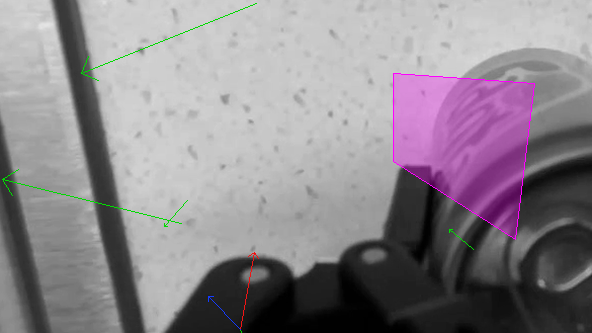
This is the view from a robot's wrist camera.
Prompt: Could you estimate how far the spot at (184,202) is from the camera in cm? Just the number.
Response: 23.8

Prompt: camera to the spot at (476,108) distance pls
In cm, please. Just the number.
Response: 16.8

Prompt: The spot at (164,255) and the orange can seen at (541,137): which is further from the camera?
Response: spot at (164,255)

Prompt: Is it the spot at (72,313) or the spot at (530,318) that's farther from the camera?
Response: spot at (72,313)

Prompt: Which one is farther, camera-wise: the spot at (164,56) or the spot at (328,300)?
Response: spot at (164,56)

